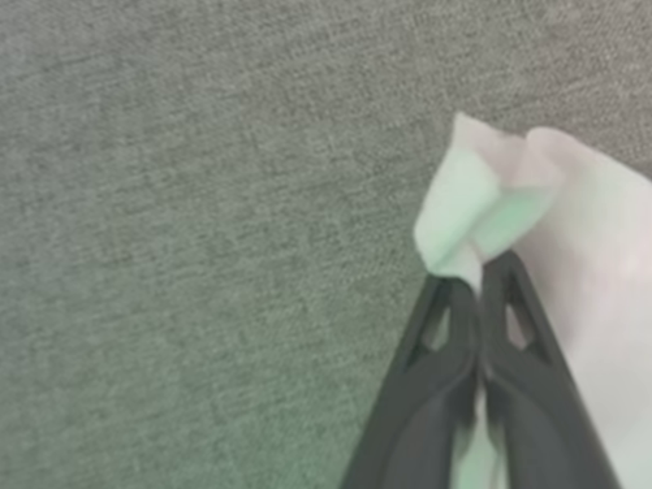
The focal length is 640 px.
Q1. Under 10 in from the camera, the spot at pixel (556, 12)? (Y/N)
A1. Y

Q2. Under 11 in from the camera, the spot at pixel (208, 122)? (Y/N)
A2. Y

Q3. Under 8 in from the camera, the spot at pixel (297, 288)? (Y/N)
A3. Y

